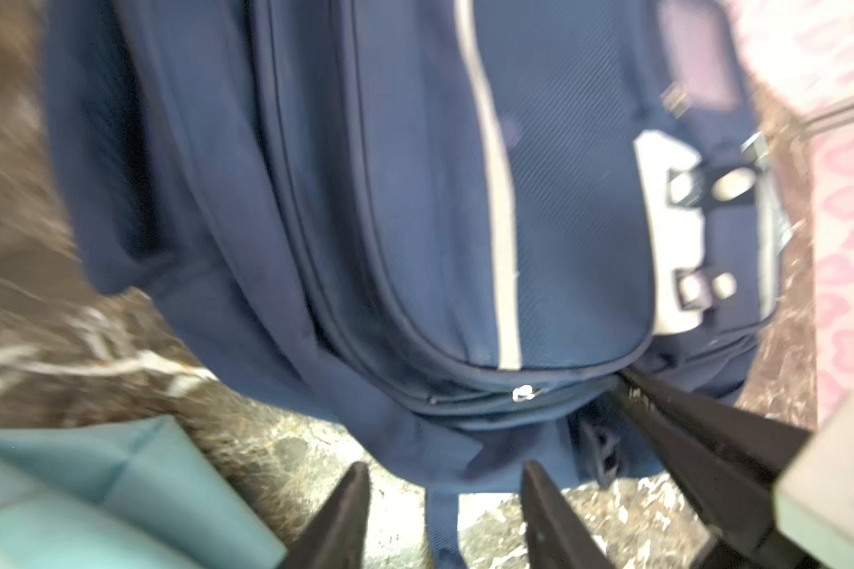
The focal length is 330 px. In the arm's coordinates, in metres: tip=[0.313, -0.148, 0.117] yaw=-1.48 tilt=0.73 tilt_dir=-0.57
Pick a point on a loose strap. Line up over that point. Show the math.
Loose strap: pixel (444, 528)
Spot straight below the gripper: (428, 463)
Gap right in the image: about 0.057 m
Gap up in the image: about -0.079 m
Image right, in the arm's axes = (cos(yaw), sin(yaw)) = (cos(-1.48), sin(-1.48)) = (0.091, -0.996)
Image up, in the arm's axes = (-sin(yaw), cos(yaw)) = (0.996, 0.091)
Move = gap right * image right + gap up * image up = 0.057 * (0.091, -0.996) + (-0.079) * (0.996, 0.091) = (-0.073, -0.064) m
New position = tip + move = (0.313, -0.148) + (-0.073, -0.064) = (0.240, -0.212) m
Distance to move = sqrt((-0.073)^2 + (-0.064)^2) = 0.097 m
Lined up before moving (within 0.02 m)? 0.097 >= 0.02, so no
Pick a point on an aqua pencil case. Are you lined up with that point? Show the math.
Aqua pencil case: pixel (115, 487)
Spot straight below the gripper: (428, 463)
Gap right in the image: about -0.094 m
Gap up in the image: about -0.015 m
Image right, in the arm's axes = (cos(yaw), sin(yaw)) = (cos(-1.48), sin(-1.48)) = (0.091, -0.996)
Image up, in the arm's axes = (-sin(yaw), cos(yaw)) = (0.996, 0.091)
Move = gap right * image right + gap up * image up = -0.094 * (0.091, -0.996) + (-0.015) * (0.996, 0.091) = (-0.023, 0.092) m
New position = tip + move = (0.313, -0.148) + (-0.023, 0.092) = (0.290, -0.056) m
Distance to move = sqrt((-0.023)^2 + 0.092^2) = 0.095 m
Lined up (within 0.02 m)? 0.095 >= 0.02, so no
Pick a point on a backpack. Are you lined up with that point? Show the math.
Backpack: pixel (444, 203)
Spot straight below the gripper: (428, 463)
Gap right in the image: about 0.009 m
Gap up in the image: about 0.083 m
Image right, in the arm's axes = (cos(yaw), sin(yaw)) = (cos(-1.48), sin(-1.48)) = (0.091, -0.996)
Image up, in the arm's axes = (-sin(yaw), cos(yaw)) = (0.996, 0.091)
Move = gap right * image right + gap up * image up = 0.009 * (0.091, -0.996) + 0.083 * (0.996, 0.091) = (0.083, -0.001) m
New position = tip + move = (0.313, -0.148) + (0.083, -0.001) = (0.396, -0.149) m
Distance to move = sqrt(0.083^2 + (-0.001)^2) = 0.083 m
Lined up (within 0.02 m)? 0.083 >= 0.02, so no
